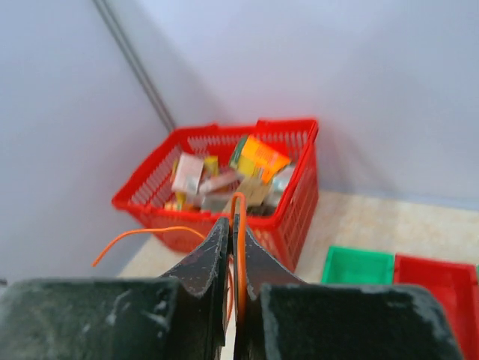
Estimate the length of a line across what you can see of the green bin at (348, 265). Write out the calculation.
Physical size ~ 12.0 cm
Opposite edges: (325, 264), (393, 267)
Size in pixels = sqrt((393 - 325)**2 + (267 - 264)**2) = 68 px
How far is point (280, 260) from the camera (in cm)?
60.5
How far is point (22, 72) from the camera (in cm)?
65.5
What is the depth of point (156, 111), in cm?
96.3
